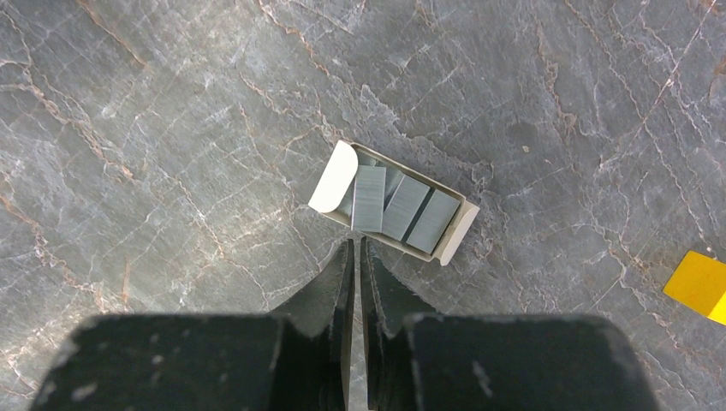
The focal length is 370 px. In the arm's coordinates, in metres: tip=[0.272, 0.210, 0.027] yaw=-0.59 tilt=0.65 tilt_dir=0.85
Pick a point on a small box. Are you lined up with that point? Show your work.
Small box: pixel (339, 175)
Spot straight below the gripper: (353, 233)
Error right in the image ≈ -0.006 m
Error up in the image ≈ 0.029 m
Image right, in the arm's axes = (cos(yaw), sin(yaw)) = (cos(-0.59), sin(-0.59)) = (0.831, -0.556)
Image up, in the arm's axes = (-sin(yaw), cos(yaw)) = (0.556, 0.831)
Move = error right × image right + error up × image up = -0.006 × (0.831, -0.556) + 0.029 × (0.556, 0.831) = (0.011, 0.027) m
Goal = tip + move = (0.272, 0.210) + (0.011, 0.027) = (0.283, 0.237) m
Distance to move = √(0.011² + 0.027²) = 0.029 m
Lined up (within 0.02 m)? 0.029 ≥ 0.02, so no
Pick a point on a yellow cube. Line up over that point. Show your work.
Yellow cube: pixel (697, 282)
Spot straight below the gripper: (353, 233)
Error right in the image ≈ 0.164 m
Error up in the image ≈ -0.026 m
Image right, in the arm's axes = (cos(yaw), sin(yaw)) = (cos(-0.59), sin(-0.59)) = (0.831, -0.556)
Image up, in the arm's axes = (-sin(yaw), cos(yaw)) = (0.556, 0.831)
Move = error right × image right + error up × image up = 0.164 × (0.831, -0.556) + (-0.026) × (0.556, 0.831) = (0.122, -0.113) m
Goal = tip + move = (0.272, 0.210) + (0.122, -0.113) = (0.394, 0.097) m
Distance to move = √(0.122² + (-0.113)²) = 0.166 m
Lined up to begin with (within 0.02 m)? 0.166 ≥ 0.02, so no
